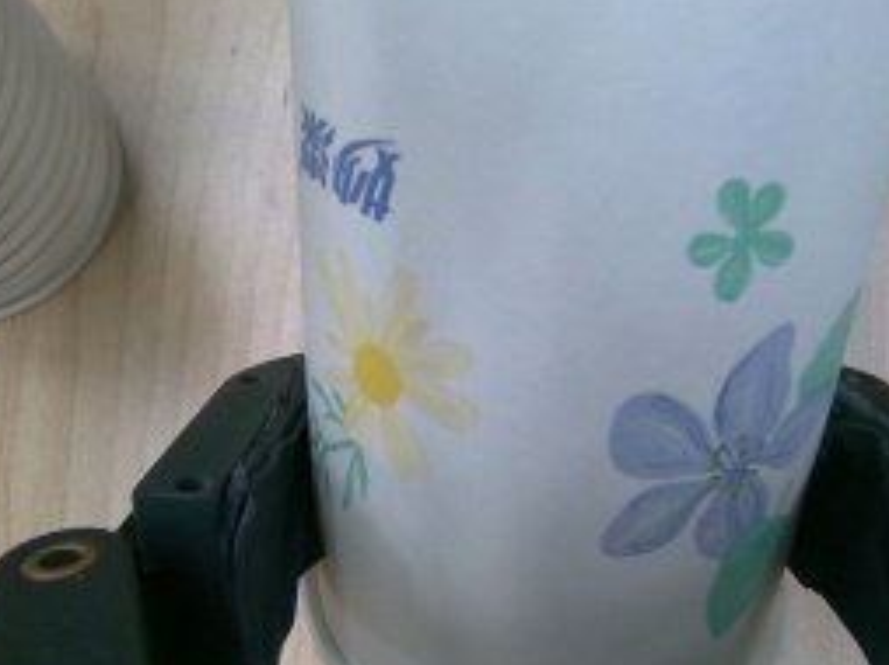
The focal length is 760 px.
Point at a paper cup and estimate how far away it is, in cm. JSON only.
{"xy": [600, 148], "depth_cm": 5.4}
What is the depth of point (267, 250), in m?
0.174
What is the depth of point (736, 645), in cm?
8.2
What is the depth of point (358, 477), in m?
0.076
